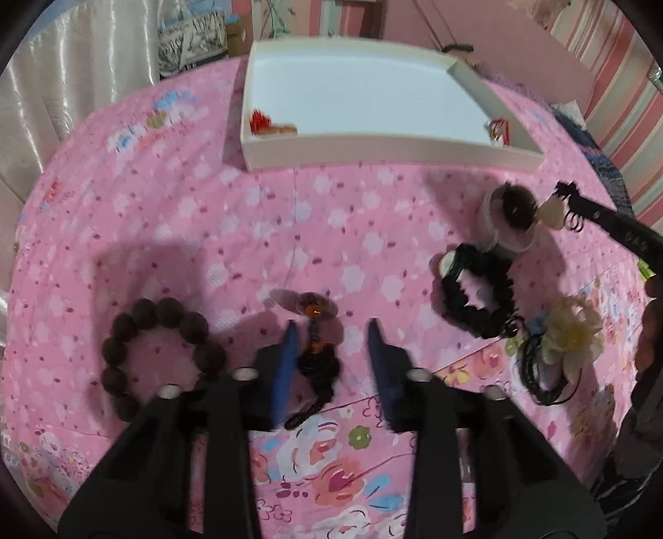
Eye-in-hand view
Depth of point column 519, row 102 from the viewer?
Measured from the camera, point column 519, row 102 is 32.0 centimeters away.
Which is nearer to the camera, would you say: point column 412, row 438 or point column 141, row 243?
Point column 412, row 438 and point column 141, row 243 differ in depth, and the closer of them is point column 412, row 438.
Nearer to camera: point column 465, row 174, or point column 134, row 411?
Depth-wise, of point column 465, row 174 and point column 134, row 411, the nearer is point column 134, row 411.
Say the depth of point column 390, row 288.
By my estimate, point column 390, row 288 is 16.1 centimeters from the camera.
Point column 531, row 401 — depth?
The z-distance from the camera to point column 531, row 401 is 13.1 centimeters.
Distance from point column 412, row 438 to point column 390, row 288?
The Euclidean distance from point column 390, row 288 to point column 412, row 438 measures 9.7 centimeters.
